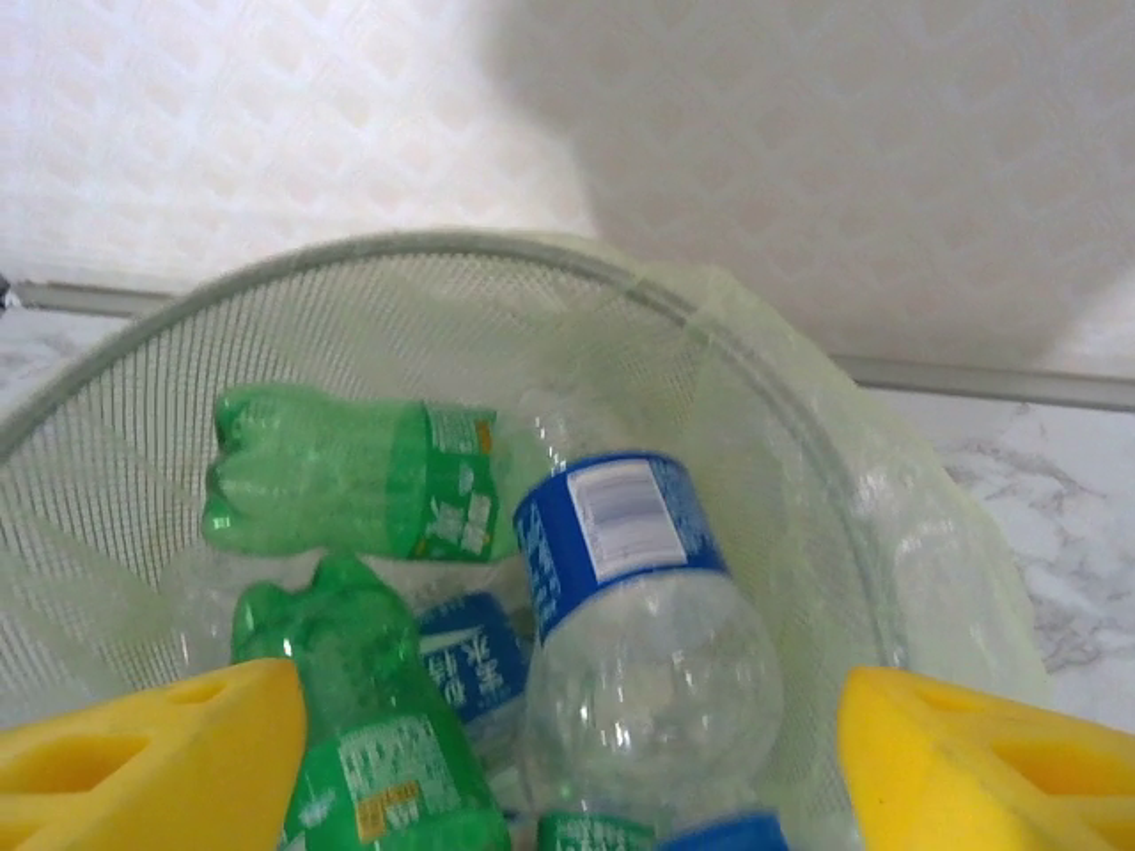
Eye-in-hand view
The maximum extent of the bottle at (x=387, y=477) is roughly 9.3 centimetres.
Relative to the camera, the bottle at (x=387, y=477) sits at a depth of 23.6 centimetres.
The span of the bottle at (x=387, y=477) from edge to edge is 5.2 centimetres.
